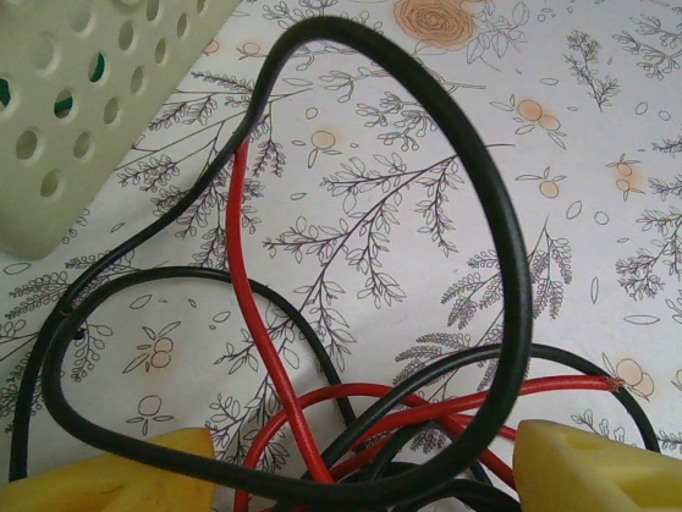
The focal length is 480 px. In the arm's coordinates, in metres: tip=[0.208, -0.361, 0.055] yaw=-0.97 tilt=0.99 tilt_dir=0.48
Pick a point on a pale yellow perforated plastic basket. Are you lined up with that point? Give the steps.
Pale yellow perforated plastic basket: pixel (37, 158)
Spot straight below the gripper: (348, 464)
Offset right in the image ≈ -0.081 m
Offset up in the image ≈ 0.066 m
Image right, in the arm's axes = (cos(yaw), sin(yaw)) = (cos(-0.97), sin(-0.97)) = (0.565, -0.825)
Image up, in the arm's axes = (-sin(yaw), cos(yaw)) = (0.825, 0.565)
Move = offset right * image right + offset up * image up = -0.081 * (0.565, -0.825) + 0.066 * (0.825, 0.565) = (0.009, 0.104) m
Target = tip + move = (0.208, -0.361) + (0.009, 0.104) = (0.217, -0.257) m
Distance to move = sqrt(0.009^2 + 0.104^2) = 0.104 m
Lined up (within 0.02 m)? 0.104 >= 0.02, so no
